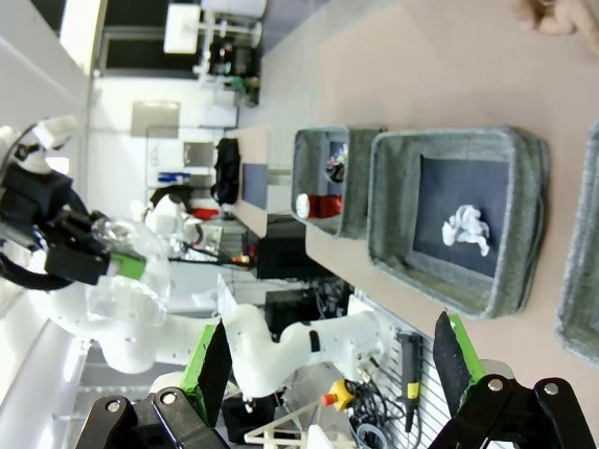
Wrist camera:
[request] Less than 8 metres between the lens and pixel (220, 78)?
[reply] yes
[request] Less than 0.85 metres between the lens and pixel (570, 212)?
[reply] yes
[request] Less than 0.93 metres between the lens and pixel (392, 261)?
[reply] yes
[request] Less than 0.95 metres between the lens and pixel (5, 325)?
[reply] no
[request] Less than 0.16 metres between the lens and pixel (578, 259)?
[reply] no
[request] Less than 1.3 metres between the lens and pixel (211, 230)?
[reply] no
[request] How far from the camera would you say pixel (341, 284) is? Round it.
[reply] 2.8 metres
